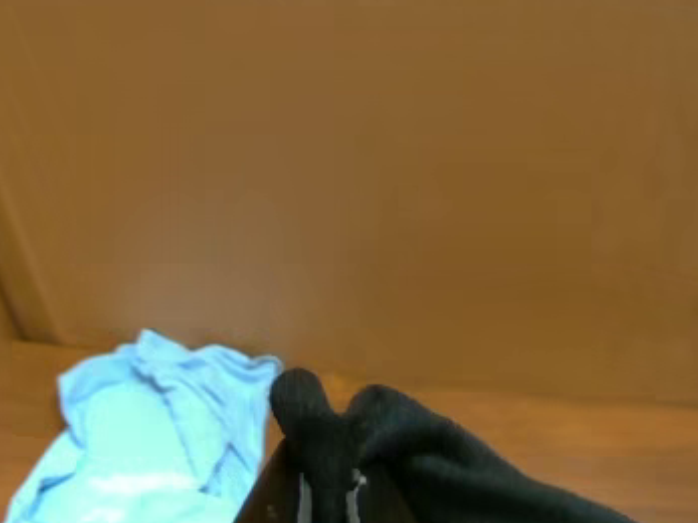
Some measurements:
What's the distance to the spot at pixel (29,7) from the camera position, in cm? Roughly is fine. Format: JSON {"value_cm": 59}
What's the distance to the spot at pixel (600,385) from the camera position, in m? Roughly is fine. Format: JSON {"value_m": 0.86}
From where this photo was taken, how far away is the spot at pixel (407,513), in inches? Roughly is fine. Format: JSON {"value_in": 3}
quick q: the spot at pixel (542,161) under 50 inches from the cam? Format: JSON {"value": true}
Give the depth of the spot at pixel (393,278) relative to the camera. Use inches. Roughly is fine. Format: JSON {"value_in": 31}
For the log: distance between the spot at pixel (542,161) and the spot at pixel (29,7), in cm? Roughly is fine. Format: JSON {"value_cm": 51}
